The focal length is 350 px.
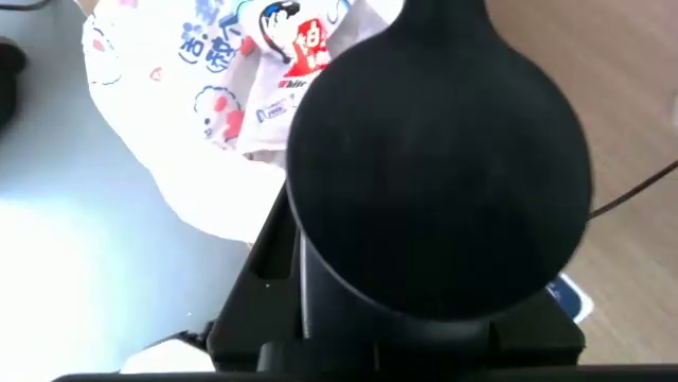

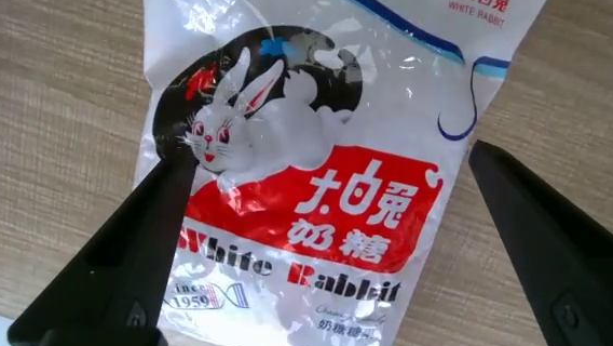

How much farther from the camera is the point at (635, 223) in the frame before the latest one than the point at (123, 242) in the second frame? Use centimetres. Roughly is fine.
22 cm.
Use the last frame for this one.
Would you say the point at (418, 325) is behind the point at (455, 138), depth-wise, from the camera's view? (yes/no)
Yes.
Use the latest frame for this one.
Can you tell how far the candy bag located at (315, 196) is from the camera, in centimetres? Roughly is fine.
12 cm.
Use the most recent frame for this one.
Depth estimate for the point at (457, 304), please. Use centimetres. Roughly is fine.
17 cm.
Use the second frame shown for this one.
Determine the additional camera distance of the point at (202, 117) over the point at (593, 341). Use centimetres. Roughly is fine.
4 cm.
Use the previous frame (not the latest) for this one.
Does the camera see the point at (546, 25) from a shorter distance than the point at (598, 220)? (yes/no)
No.
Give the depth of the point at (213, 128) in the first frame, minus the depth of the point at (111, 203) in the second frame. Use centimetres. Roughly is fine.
20 cm.
